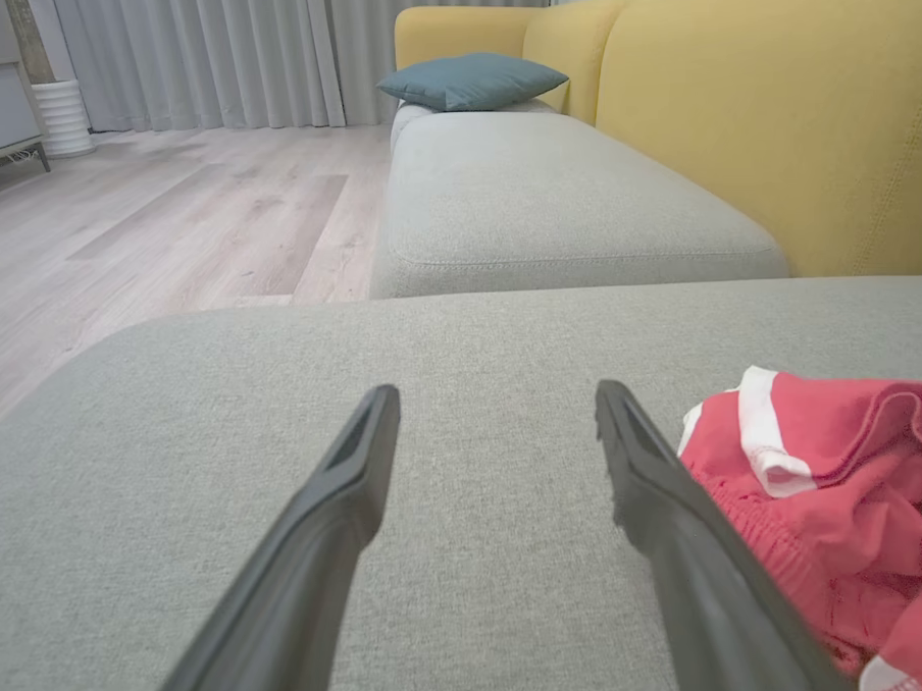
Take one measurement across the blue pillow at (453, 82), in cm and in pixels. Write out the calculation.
Actual size ≈ 63.8 cm
Edges: (380, 82), (564, 82)
Size in the image = 564 − 380 = 184 px
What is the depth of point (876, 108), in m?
0.569
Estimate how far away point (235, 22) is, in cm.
301.7
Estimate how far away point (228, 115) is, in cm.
328.9
